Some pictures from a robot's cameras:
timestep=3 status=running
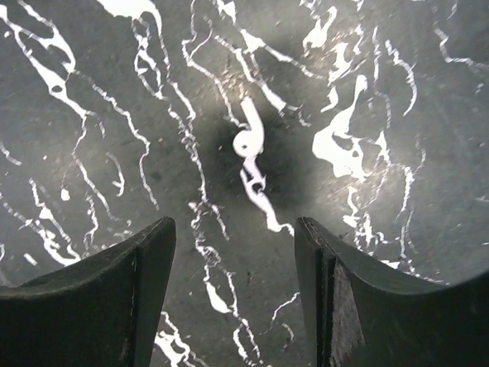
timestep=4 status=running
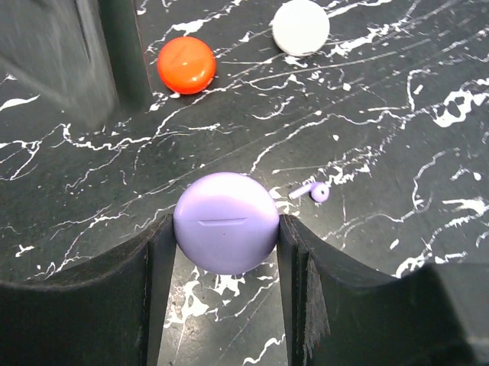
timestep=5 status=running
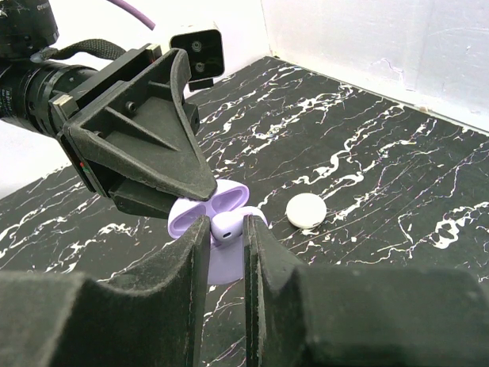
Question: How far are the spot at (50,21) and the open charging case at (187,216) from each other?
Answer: Approx. 16.9 cm.

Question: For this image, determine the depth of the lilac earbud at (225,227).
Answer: Approx. 15.1 cm.

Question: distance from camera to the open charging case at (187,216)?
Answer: Approx. 15.9 cm.

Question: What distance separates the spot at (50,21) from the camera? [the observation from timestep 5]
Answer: Approx. 20.8 cm.

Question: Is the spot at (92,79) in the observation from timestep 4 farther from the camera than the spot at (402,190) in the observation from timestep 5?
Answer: No.

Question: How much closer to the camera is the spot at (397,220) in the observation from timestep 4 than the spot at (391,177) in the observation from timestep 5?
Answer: 16.1 cm.

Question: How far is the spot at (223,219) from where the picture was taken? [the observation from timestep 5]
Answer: Approx. 15.3 cm.

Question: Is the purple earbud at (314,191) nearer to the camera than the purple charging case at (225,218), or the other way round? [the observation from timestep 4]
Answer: The purple charging case.

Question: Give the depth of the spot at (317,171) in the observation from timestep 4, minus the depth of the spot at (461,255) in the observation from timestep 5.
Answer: -6.2 cm.

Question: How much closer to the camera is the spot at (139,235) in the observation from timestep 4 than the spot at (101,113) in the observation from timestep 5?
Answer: 5.9 cm.

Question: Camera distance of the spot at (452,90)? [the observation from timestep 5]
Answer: Approx. 46.9 cm.

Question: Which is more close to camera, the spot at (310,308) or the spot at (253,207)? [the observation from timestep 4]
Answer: The spot at (310,308).

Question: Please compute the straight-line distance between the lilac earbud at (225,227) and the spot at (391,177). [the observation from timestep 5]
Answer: Approx. 33.4 cm.

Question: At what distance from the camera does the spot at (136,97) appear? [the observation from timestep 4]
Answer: Approx. 14.2 cm.

